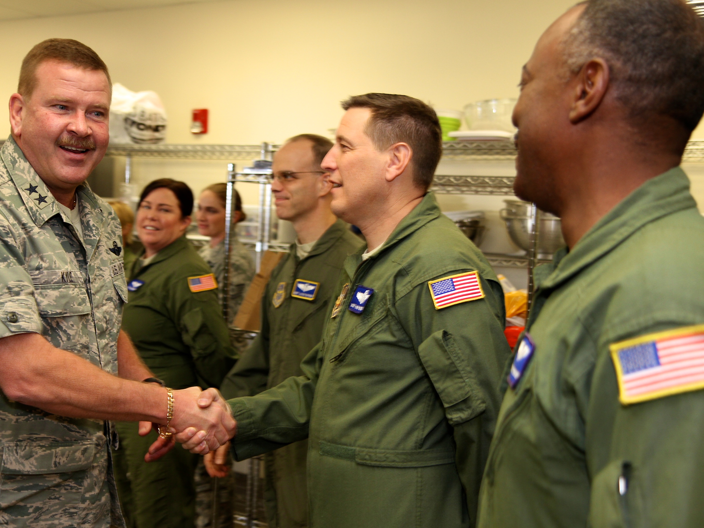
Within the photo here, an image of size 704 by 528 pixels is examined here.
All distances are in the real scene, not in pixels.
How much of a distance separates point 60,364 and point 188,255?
5.67 ft

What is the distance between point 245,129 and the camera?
191 inches

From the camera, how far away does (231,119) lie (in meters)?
4.91

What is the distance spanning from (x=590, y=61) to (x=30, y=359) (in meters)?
1.24

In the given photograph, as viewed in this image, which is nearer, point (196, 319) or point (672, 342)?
point (672, 342)

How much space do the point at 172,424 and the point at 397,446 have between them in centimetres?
66

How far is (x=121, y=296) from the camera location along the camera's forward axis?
1687 millimetres

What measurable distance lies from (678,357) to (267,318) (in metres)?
2.13

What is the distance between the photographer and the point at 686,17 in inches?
31.2

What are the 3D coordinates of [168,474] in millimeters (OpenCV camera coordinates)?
(-857, 980, 2775)

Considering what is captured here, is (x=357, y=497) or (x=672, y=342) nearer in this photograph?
(x=672, y=342)

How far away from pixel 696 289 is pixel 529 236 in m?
2.56

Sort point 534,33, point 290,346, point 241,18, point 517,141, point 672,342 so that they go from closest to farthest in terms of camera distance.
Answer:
1. point 672,342
2. point 517,141
3. point 290,346
4. point 534,33
5. point 241,18

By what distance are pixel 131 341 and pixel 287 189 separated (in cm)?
95

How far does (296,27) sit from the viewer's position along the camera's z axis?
15.2ft

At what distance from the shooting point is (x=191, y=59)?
5.03m

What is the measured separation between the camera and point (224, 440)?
5.61ft

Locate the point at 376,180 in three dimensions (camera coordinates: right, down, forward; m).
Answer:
(0.07, -0.24, 1.73)

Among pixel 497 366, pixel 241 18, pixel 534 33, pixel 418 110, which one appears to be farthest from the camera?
pixel 241 18

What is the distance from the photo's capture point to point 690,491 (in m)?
0.61

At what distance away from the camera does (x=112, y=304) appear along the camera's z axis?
163 cm

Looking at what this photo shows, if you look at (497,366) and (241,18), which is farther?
(241,18)

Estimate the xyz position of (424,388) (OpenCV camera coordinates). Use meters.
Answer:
(0.17, 0.30, 1.43)
